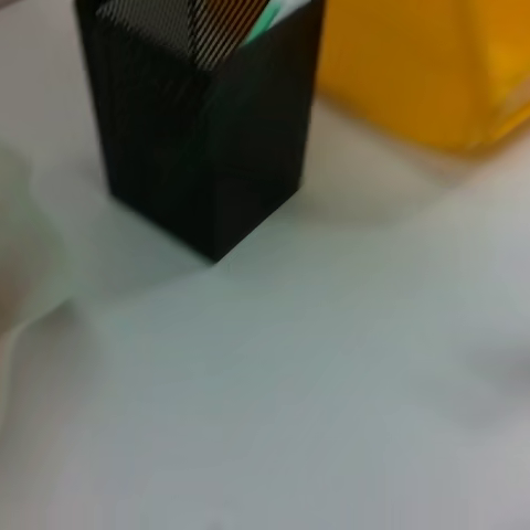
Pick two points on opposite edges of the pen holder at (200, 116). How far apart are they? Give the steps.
Real span ≈ 9.5 cm
Edge pixels: (98, 131), (307, 131)
Apparent span = 307 − 98 = 209 px
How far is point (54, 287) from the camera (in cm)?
25.3
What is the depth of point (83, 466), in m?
0.25
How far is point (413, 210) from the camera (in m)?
0.34
